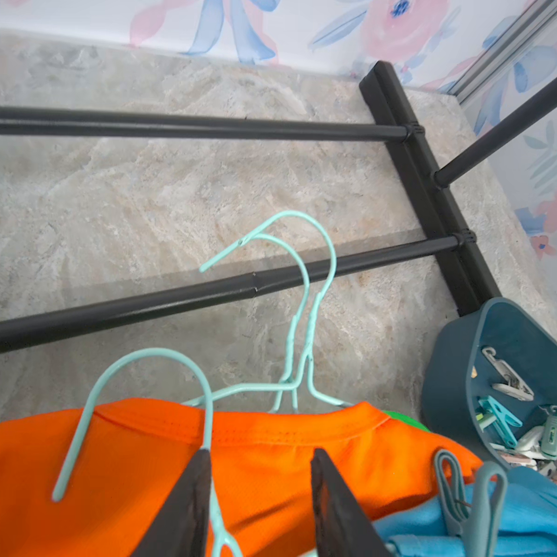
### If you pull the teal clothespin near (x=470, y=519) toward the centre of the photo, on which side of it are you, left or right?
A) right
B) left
B

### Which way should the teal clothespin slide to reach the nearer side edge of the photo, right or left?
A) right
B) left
A

